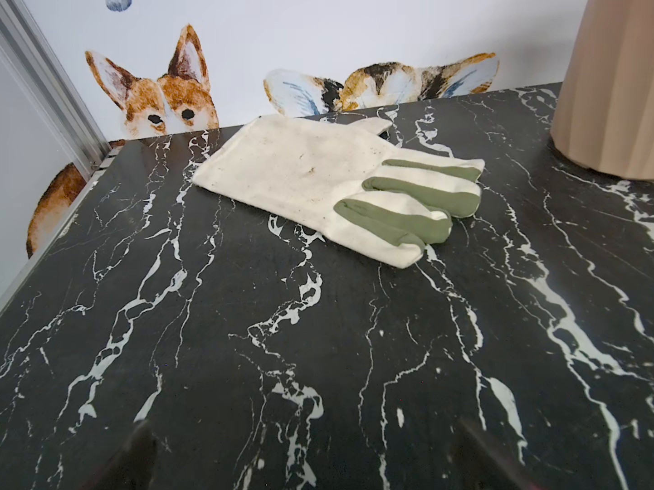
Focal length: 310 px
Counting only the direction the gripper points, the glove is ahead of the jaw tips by 21.3 centimeters.
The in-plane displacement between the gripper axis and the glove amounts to 1.1 centimeters to the right and 2.3 centimeters up.
